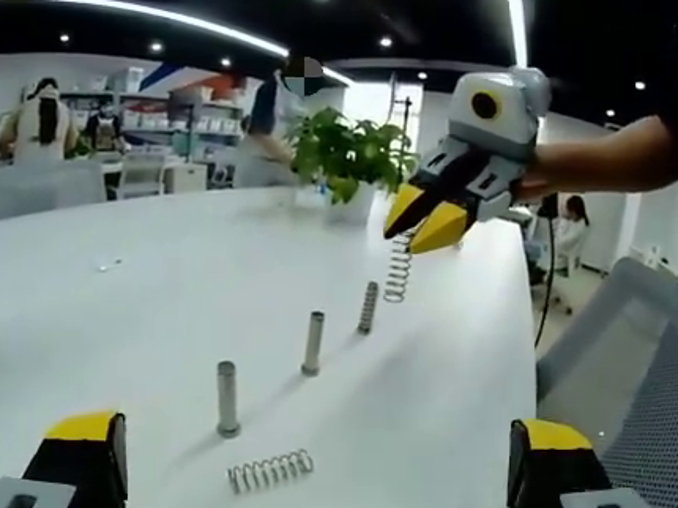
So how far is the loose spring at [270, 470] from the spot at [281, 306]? 24.0 cm
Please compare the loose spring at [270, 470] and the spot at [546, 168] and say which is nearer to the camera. The loose spring at [270, 470]
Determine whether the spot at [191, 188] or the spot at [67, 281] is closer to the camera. The spot at [67, 281]
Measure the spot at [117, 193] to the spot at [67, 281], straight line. 269.1 cm
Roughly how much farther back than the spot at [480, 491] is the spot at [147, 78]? 393.7 cm
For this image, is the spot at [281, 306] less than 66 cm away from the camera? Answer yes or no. Yes
